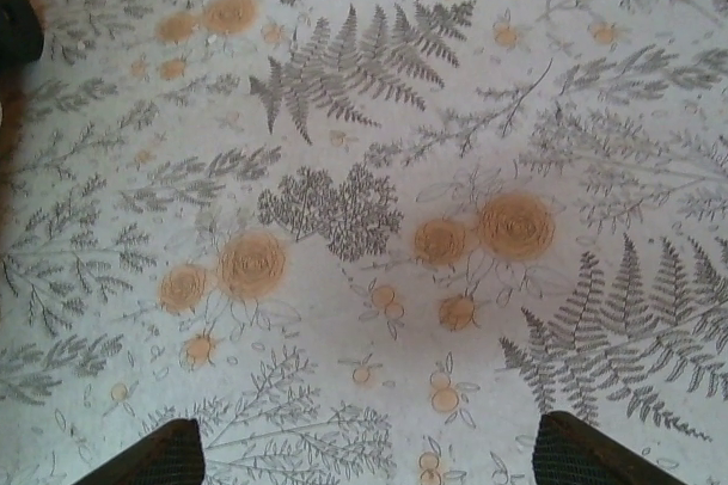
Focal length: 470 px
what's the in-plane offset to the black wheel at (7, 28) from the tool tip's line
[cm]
Slide 24.0 cm left and 8.5 cm up.
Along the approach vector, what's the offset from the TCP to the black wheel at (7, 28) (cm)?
The black wheel at (7, 28): 28.3 cm.
